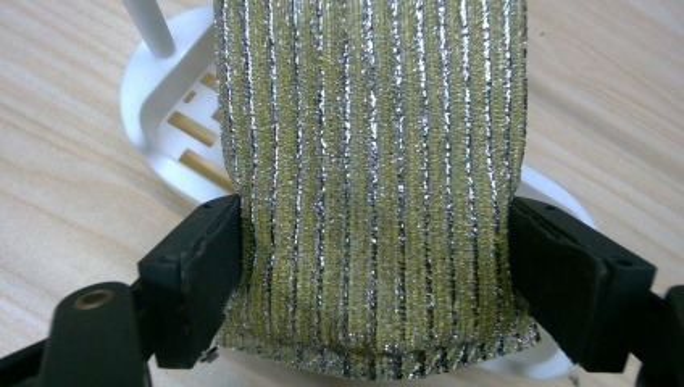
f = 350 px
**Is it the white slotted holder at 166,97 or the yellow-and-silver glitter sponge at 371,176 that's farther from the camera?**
the white slotted holder

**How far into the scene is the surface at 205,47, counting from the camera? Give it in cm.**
about 11.9 centimeters

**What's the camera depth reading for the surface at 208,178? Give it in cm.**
about 11.4 centimeters

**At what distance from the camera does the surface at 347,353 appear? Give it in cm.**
about 8.3 centimeters

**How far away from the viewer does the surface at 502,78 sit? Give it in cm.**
about 8.3 centimeters

